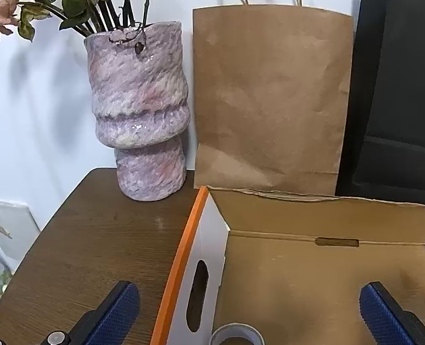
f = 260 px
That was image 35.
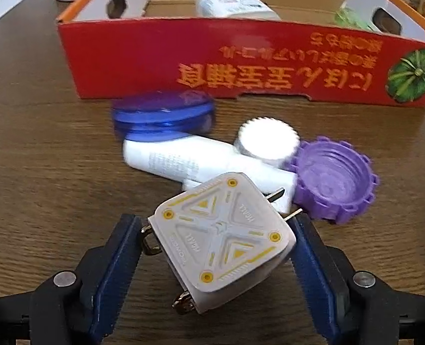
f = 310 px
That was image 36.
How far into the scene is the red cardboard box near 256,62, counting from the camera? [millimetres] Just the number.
205
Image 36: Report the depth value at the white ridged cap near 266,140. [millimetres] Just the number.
185
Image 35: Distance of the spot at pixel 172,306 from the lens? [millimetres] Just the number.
159
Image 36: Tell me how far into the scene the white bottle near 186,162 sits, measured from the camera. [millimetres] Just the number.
159
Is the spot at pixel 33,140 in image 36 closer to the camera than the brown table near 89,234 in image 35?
yes
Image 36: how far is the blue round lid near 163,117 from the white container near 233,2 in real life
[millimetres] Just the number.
176
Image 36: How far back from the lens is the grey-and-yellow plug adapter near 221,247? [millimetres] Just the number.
102
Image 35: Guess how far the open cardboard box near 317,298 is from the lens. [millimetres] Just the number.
220
